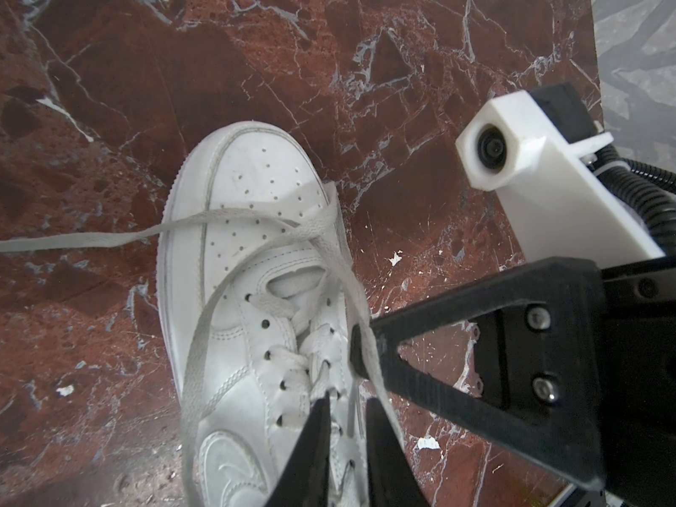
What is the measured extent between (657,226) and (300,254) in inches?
5.26

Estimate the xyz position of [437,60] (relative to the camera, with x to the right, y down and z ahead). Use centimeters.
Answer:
(9.4, -17.1, 26.5)

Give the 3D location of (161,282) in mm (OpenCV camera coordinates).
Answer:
(-93, 14, 154)

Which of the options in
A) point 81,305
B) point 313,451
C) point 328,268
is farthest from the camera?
point 81,305

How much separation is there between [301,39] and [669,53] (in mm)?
539

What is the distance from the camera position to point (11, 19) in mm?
147

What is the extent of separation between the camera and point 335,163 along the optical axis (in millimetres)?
220

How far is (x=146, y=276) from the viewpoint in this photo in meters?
0.17

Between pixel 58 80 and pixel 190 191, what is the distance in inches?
3.62

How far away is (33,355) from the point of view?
148 mm

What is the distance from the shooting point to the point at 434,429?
0.26 m

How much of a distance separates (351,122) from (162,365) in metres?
0.20

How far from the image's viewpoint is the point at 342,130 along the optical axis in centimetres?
22.3

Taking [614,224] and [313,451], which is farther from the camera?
[614,224]

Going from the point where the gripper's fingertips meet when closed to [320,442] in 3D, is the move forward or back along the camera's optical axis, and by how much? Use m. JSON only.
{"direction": "back", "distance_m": 0.021}

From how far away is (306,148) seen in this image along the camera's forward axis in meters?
0.21

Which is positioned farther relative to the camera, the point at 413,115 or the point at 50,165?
the point at 413,115

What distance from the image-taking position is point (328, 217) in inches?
5.98

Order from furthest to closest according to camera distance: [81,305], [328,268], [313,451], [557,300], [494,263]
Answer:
[494,263] → [81,305] → [328,268] → [557,300] → [313,451]

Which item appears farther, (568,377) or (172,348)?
(172,348)

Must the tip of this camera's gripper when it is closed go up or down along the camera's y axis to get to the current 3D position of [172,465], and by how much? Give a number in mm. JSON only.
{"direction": "down", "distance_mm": 66}

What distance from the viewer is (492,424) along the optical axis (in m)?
0.09

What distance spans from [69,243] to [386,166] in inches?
8.30

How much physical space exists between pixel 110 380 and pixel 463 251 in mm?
281

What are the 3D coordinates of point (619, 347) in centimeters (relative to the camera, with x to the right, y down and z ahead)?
(8.9, 2.8, 8.7)

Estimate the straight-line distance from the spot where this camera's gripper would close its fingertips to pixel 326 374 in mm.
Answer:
31

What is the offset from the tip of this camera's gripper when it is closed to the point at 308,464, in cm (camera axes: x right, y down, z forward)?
(-1.0, -0.4, -2.7)
